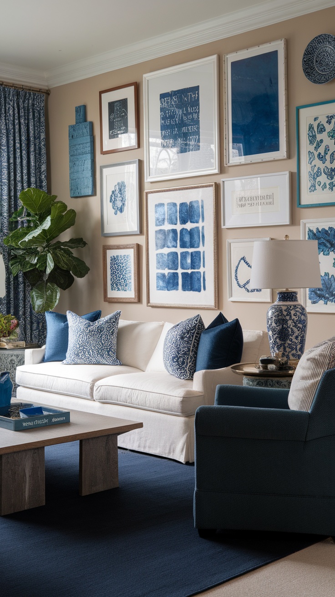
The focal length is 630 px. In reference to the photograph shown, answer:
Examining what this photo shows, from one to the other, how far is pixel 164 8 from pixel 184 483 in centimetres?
343

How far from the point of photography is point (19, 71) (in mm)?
6109

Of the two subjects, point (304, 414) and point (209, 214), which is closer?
point (304, 414)

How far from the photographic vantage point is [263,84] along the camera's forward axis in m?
4.62

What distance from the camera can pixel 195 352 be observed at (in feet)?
13.7

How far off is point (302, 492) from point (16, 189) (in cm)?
448

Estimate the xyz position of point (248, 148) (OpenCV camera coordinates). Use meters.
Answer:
(0.61, -1.14, 4.75)

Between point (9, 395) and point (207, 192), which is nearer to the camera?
point (9, 395)

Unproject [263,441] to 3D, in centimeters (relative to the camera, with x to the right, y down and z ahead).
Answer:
(40, 60, 261)

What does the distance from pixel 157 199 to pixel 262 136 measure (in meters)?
1.17

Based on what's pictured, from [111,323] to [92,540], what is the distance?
240 centimetres

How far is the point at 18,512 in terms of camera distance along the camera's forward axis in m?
3.05

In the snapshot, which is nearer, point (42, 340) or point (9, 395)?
point (9, 395)

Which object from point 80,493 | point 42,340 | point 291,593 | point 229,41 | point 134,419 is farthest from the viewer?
point 42,340

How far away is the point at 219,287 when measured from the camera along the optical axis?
16.5 ft

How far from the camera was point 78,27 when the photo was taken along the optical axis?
5.08 meters

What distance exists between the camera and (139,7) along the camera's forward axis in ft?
15.3

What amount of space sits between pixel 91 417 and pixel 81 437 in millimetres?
413

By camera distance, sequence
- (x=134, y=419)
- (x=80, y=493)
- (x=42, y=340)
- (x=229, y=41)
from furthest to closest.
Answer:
(x=42, y=340), (x=229, y=41), (x=134, y=419), (x=80, y=493)

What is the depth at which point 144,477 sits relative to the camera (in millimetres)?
3602

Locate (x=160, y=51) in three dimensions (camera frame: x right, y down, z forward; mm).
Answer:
(-60, -2119, 5355)

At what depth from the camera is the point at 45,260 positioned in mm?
5750

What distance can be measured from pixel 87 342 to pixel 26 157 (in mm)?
2286
